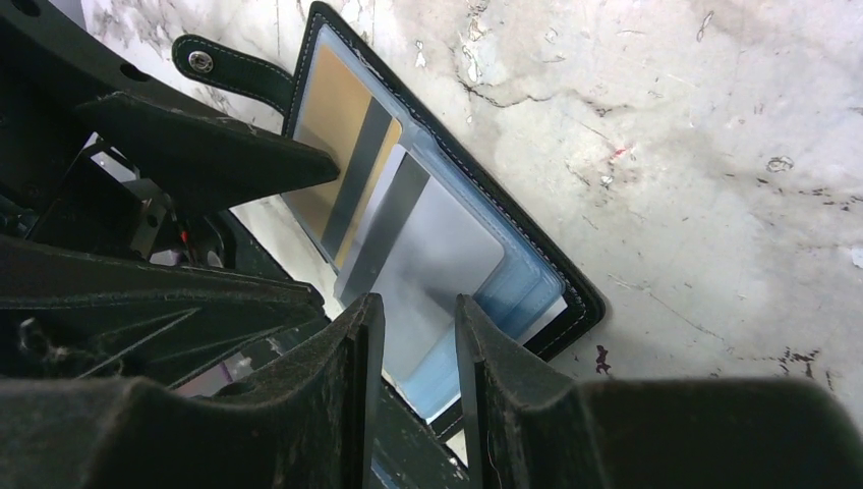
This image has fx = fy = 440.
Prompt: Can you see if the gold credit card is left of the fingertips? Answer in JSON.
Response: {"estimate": true}

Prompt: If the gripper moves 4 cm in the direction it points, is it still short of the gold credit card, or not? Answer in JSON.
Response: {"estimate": true}

